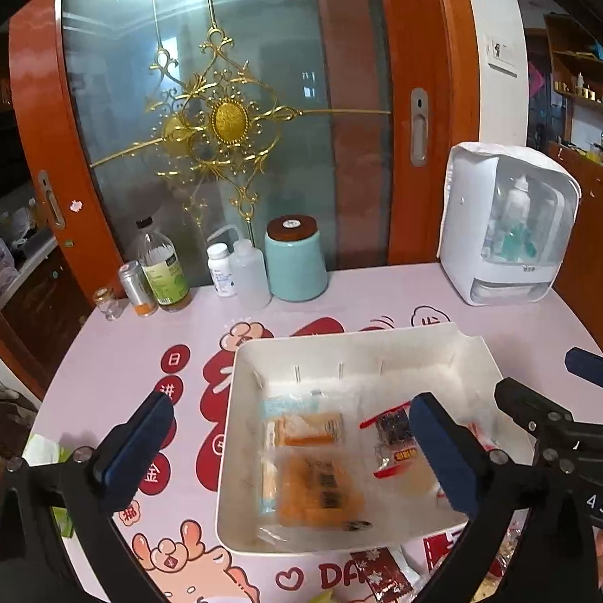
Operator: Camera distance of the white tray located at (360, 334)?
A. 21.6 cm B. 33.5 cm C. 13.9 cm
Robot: B
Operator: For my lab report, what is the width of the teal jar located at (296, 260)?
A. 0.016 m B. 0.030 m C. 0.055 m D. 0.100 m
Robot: D
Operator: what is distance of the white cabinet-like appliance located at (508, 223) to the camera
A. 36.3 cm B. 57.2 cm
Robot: A
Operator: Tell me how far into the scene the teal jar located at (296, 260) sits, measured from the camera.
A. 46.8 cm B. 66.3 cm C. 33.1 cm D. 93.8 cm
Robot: A
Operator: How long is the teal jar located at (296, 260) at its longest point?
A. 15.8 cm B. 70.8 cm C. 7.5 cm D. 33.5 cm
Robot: A
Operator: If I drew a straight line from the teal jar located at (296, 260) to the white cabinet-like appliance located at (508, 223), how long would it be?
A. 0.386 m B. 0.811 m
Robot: A
